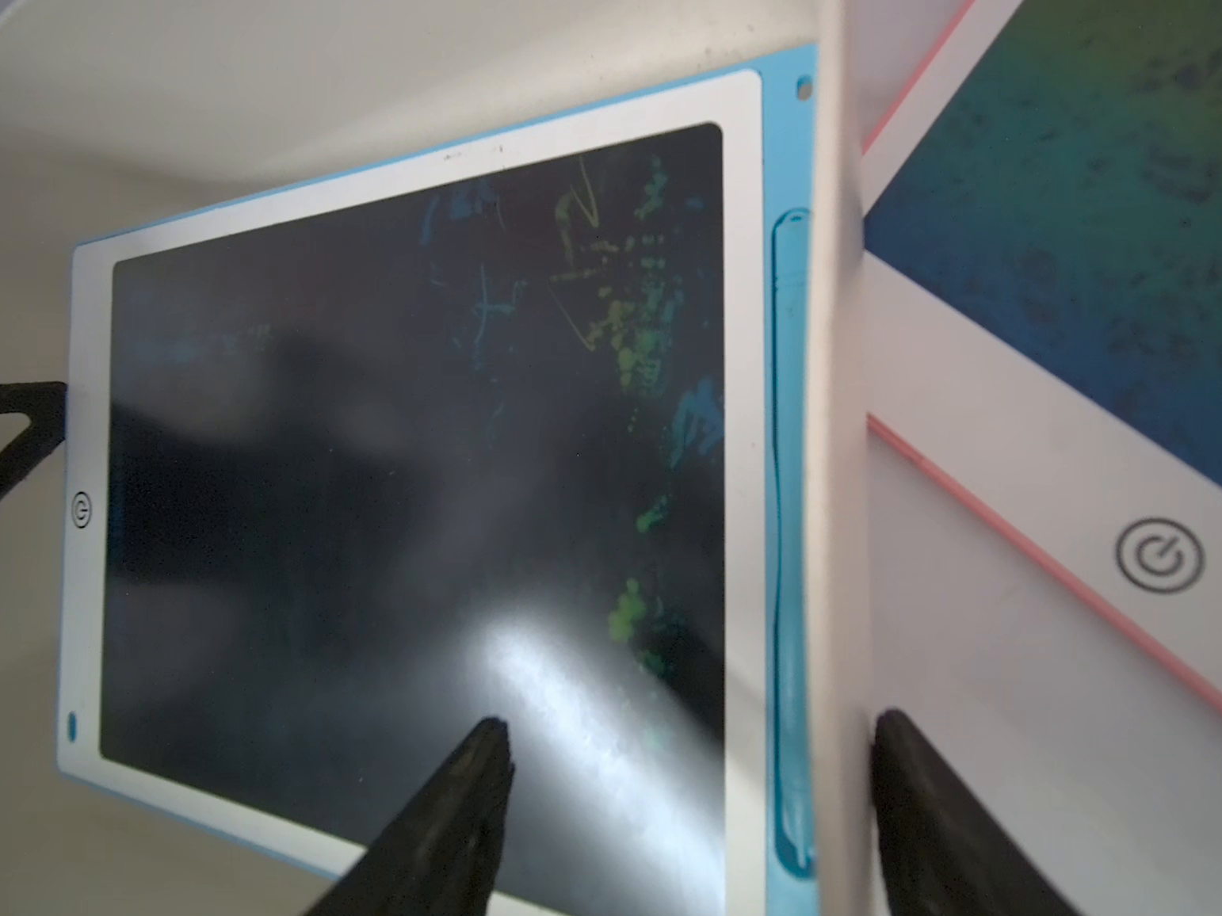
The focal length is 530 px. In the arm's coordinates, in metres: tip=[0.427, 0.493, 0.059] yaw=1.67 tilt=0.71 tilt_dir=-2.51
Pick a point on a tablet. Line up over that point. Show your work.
Tablet: pixel (1158, 189)
Spot straight below the gripper: (734, 709)
Error right in the picture ≈ 0.085 m
Error up in the picture ≈ 0.099 m
Picture right, in the arm's axes = (cos(yaw), sin(yaw)) = (cos(1.67), sin(1.67)) = (-0.099, 0.995)
Picture up, in the arm's axes = (-sin(yaw), cos(yaw)) = (-0.995, -0.099)
Move = error right × picture right + error up × picture up = 0.085 × (-0.099, 0.995) + 0.099 × (-0.995, -0.099) = (-0.107, 0.075) m
Target = tip + move = (0.427, 0.493) + (-0.107, 0.075) = (0.320, 0.568) m
Distance to move = √((-0.107)² + 0.075²) = 0.131 m
Lined up before moving (within 0.02 m)? 0.131 ≥ 0.02, so no
